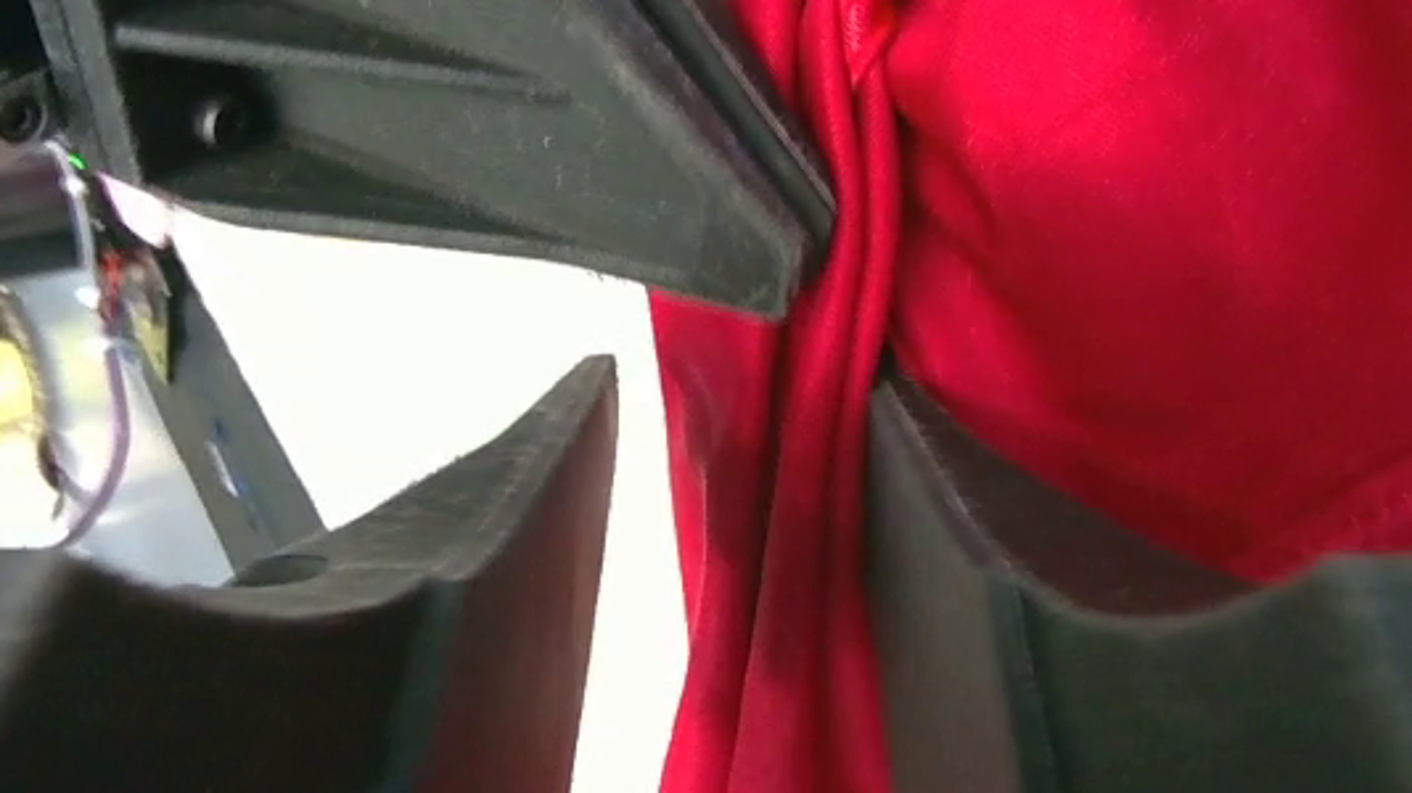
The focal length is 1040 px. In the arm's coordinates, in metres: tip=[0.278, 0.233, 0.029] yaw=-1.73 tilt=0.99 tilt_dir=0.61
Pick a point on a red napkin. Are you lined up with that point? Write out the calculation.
Red napkin: pixel (1196, 107)
Where the gripper would land, going straight down: (737, 378)
Error right in the picture: about 0.060 m
Error up in the picture: about 0.042 m
Picture right, in the arm's axes = (cos(yaw), sin(yaw)) = (cos(-1.73), sin(-1.73)) = (-0.159, -0.987)
Picture up, in the arm's axes = (-sin(yaw), cos(yaw)) = (0.987, -0.159)
Move = error right * picture right + error up * picture up = 0.060 * (-0.159, -0.987) + 0.042 * (0.987, -0.159) = (0.032, -0.066) m
Target = tip + move = (0.278, 0.233) + (0.032, -0.066) = (0.310, 0.167) m
Distance to move = sqrt(0.032^2 + (-0.066)^2) = 0.073 m
Lined up (within 0.02 m)? 0.073 >= 0.02, so no
